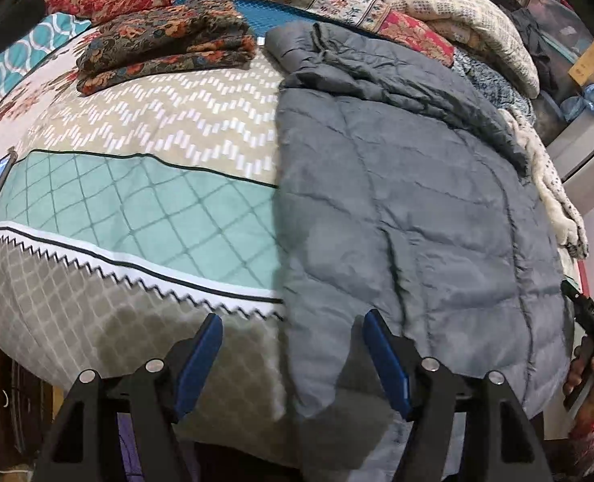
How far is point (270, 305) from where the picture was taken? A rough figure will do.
around 13 cm
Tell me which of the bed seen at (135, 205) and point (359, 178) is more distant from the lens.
point (359, 178)
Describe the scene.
A grey quilted item, which looks like a puffer jacket, is laid out on a bed with a patterned beige, green and white sheet. Folded and bunched patterned fabrics are piled along the far side. Two black gripper fingers with blue pads reach in from the bottom, and part of another black tool shows at the right edge.
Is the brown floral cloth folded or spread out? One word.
Folded
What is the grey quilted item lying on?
The grey quilted item is lying on a bed covered with a patterned sheet.
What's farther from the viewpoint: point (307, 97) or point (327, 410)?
point (307, 97)
